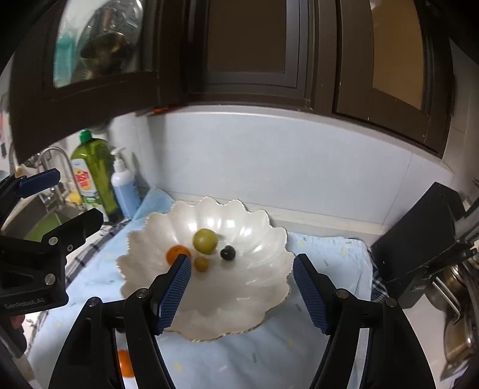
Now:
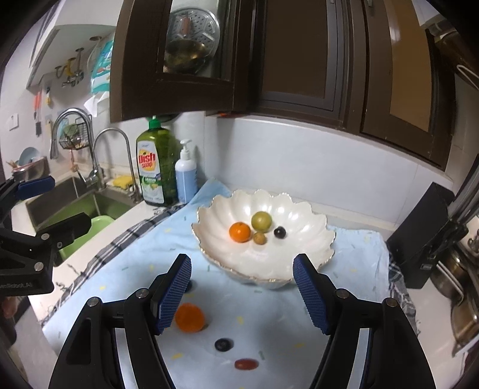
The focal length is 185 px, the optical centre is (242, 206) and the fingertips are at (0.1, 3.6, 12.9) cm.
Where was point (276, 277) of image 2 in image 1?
[221, 314]
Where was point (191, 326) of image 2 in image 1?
[126, 373]
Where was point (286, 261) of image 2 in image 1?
[235, 292]
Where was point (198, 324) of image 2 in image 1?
[132, 372]
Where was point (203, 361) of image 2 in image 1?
out of view
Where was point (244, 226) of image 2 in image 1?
[182, 250]
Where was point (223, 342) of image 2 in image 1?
out of view
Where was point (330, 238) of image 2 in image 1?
[289, 266]
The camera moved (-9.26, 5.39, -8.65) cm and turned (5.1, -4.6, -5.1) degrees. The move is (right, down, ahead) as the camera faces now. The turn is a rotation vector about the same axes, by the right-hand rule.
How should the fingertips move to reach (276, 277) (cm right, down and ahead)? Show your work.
Match in image 1: (221, 314)
Lens distortion: too large to triangulate
Depth ≈ 30.9 cm
Right of the camera ≈ 6.1 cm
Down from the camera ≈ 12.8 cm
Offset = (right, down, depth) - fingertips = (6.1, 12.8, 30.9) - (0.1, 3.6, 12.9) = (6.0, 9.2, 18.0) cm
If I closed now, would that point be between the fingertips? no
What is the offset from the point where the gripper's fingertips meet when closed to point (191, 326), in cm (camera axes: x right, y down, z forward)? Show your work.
Match in image 1: (126, 373)
Lens distortion: too large to triangulate
Depth ≈ 20.4 cm
Right of the camera ≈ -6.9 cm
Down from the camera ≈ 16.3 cm
Offset = (right, down, depth) - fingertips = (-6.9, 16.3, 20.4) - (0.1, 3.6, 12.9) = (-7.0, 12.7, 7.5) cm
If I closed now, would that point be between the fingertips? no
